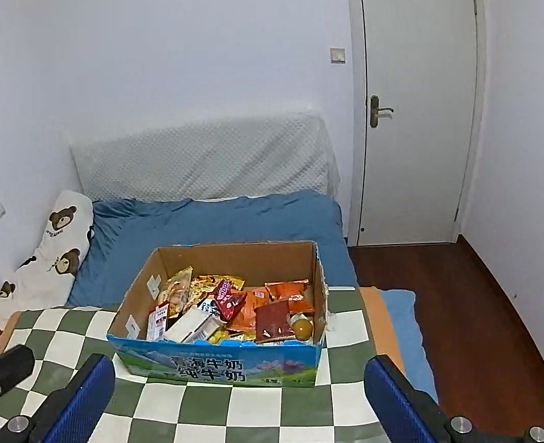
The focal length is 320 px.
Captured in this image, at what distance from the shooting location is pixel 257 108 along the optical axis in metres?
1.678

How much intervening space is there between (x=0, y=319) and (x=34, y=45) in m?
1.505

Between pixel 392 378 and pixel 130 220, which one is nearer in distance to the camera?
pixel 392 378

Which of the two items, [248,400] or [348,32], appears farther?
[348,32]

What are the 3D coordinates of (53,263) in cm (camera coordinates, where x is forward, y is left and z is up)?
(121.3, 101.6, -16.4)

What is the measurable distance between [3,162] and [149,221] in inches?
34.41

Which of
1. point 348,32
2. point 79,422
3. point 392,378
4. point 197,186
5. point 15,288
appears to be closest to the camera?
point 79,422

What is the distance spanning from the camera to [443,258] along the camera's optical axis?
1978 mm

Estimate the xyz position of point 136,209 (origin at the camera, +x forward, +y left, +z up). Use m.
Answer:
(1.725, 0.783, 0.086)

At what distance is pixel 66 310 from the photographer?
57.3cm

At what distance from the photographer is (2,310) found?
2.993 ft

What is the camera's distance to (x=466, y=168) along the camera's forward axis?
183.9 centimetres

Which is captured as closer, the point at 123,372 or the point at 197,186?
the point at 123,372

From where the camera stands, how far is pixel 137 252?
54.94 inches

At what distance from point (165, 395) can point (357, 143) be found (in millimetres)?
1690

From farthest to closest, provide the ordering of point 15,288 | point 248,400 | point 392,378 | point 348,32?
point 348,32 > point 15,288 > point 248,400 > point 392,378

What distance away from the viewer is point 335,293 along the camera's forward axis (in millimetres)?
617

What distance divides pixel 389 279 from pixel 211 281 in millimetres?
1492

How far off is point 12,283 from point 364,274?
193.3cm

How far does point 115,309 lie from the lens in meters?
0.593

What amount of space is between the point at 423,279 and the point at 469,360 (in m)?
0.632

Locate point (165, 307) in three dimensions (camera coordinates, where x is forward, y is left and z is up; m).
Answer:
(0.549, 0.199, -0.157)

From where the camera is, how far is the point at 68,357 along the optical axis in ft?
1.555
